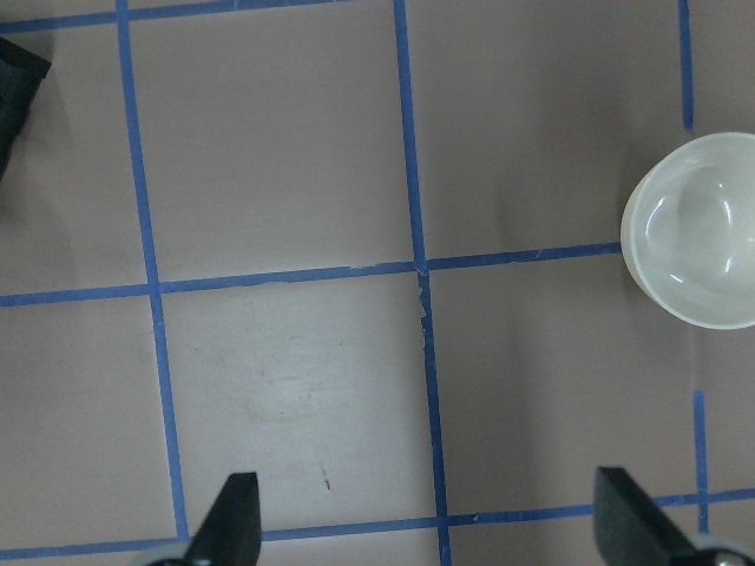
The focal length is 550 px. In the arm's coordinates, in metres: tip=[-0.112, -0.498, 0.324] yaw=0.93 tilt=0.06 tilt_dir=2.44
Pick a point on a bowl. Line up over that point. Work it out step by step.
Bowl: at (688, 223)
Where the gripper would land: (396, 329)
Offset right in the picture ≈ 0.258 m
Offset up in the picture ≈ 0.089 m
Picture right, in the arm's axes = (cos(yaw), sin(yaw)) = (cos(0.93), sin(0.93)) = (0.598, 0.802)
Picture up, in the arm's axes = (-sin(yaw), cos(yaw)) = (-0.802, 0.598)
Move = offset right × picture right + offset up × picture up = 0.258 × (0.598, 0.802) + 0.089 × (-0.802, 0.598) = (0.083, 0.260) m
Goal = tip + move = (-0.112, -0.498) + (0.083, 0.260) = (-0.029, -0.238) m
Distance to move = √(0.083² + 0.260²) = 0.273 m
Already lined up (within 0.02 m)? 0.273 ≥ 0.02, so no
